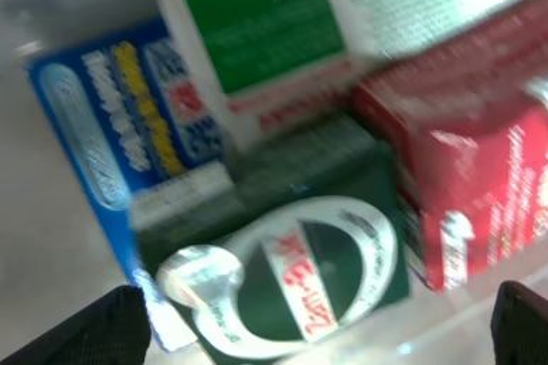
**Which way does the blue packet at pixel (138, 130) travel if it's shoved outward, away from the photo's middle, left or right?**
left

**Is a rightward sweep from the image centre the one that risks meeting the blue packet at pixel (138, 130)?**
no

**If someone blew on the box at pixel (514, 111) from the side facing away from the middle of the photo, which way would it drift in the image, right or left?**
left

